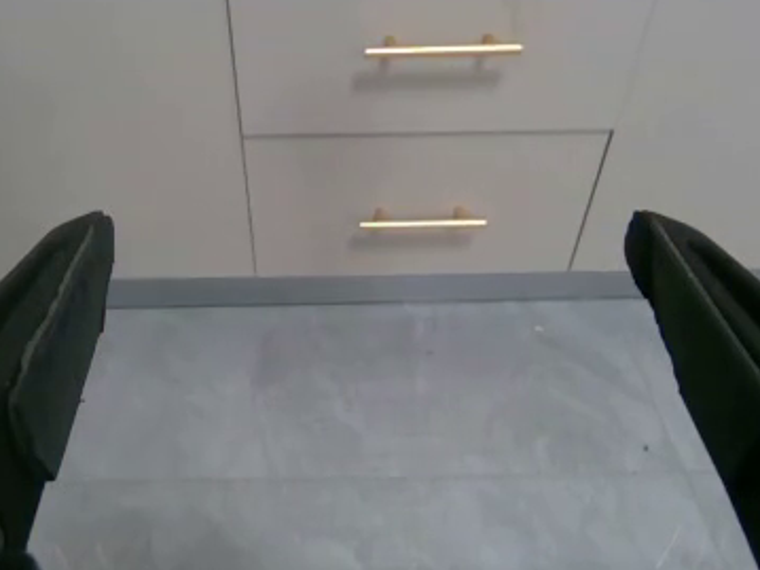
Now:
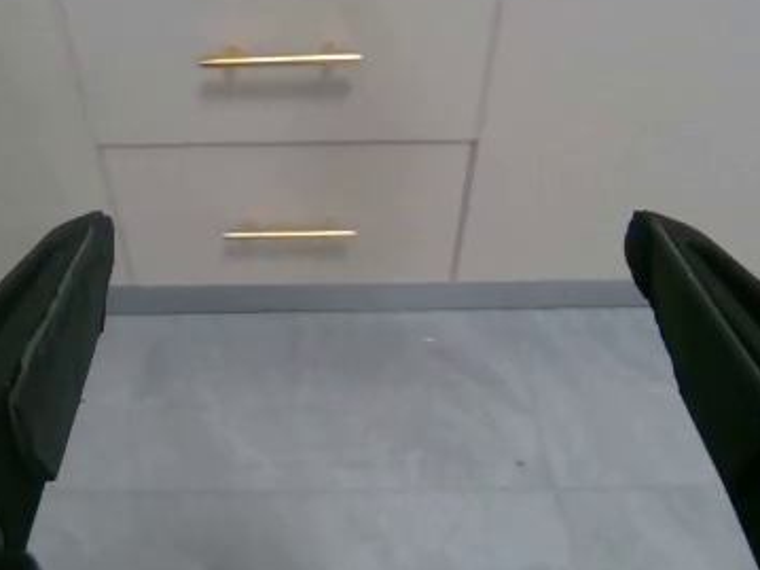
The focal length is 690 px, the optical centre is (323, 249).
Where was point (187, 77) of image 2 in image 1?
[342, 67]
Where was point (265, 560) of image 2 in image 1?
[409, 544]
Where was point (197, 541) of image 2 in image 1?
[339, 526]
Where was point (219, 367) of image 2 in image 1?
[334, 357]
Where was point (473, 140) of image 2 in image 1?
[611, 130]
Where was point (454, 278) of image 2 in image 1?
[571, 267]
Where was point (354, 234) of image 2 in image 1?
[483, 223]
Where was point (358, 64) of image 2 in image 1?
[516, 55]
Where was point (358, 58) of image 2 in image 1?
[519, 49]
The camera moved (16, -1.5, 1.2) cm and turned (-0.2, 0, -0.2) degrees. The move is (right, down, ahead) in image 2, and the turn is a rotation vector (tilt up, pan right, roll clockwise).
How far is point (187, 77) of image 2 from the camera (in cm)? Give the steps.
In image 1: (342, 67)
Lens distortion: small
Without the rotation = (342, 67) rotated by (0.2, 0, 0.2) degrees = (343, 64)
Shift in x = 343 - 187 = 156 px
Pixels from centre = 343 - 323 = 20 px
Depth = (focal length · move right - pixels from centre · move ahead) / shift = (690 · 16 - 20 · 1.2) / 156 = (11040 - 24) / 156 = 11016 / 156 = 70.6 cm
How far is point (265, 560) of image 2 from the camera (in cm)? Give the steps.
In image 1: (409, 544)
Lens distortion: small
Without the rotation = (409, 544) rotated by (0.2, 0, 0.2) degrees = (408, 541)
Shift in x = 408 - 265 = 143 px
Pixels from centre = 408 - 323 = 85 px
Depth = (focal length · move right - pixels from centre · move ahead) / shift = (690 · 16 - 85 · 1.2) / 143 = (11040 - 102) / 143 = 10938 / 143 = 76.5 cm
